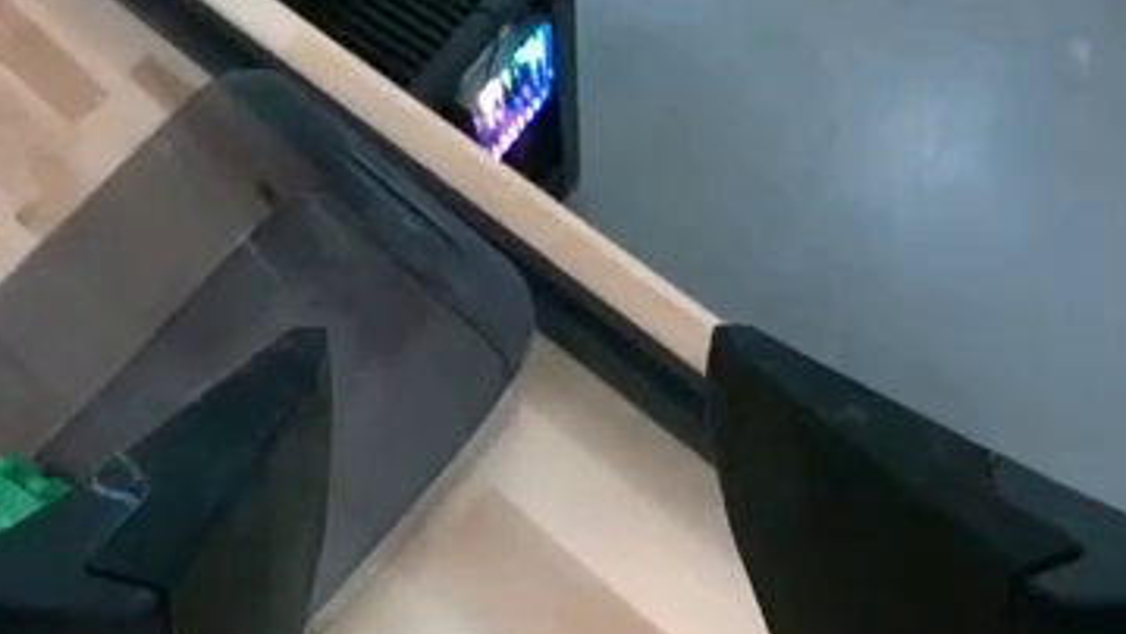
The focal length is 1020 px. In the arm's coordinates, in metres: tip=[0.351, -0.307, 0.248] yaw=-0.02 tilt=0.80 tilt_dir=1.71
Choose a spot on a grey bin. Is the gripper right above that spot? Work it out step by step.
Grey bin: at (252, 233)
Going straight down, the gripper lands at: (604, 578)
Error right in the image ≈ -0.129 m
Error up in the image ≈ 0.128 m
Image right, in the arm's axes = (cos(yaw), sin(yaw)) = (cos(-0.02), sin(-0.02)) = (1.000, -0.020)
Image up, in the arm's axes = (-sin(yaw), cos(yaw)) = (0.020, 1.000)
Move = error right × image right + error up × image up = -0.129 × (1.000, -0.020) + 0.128 × (0.020, 1.000) = (-0.126, 0.131) m
Target = tip + move = (0.351, -0.307) + (-0.126, 0.131) = (0.225, -0.176) m
Distance to move = √((-0.126)² + 0.131²) = 0.182 m
Lined up (within 0.02 m)? 0.182 ≥ 0.02, so no
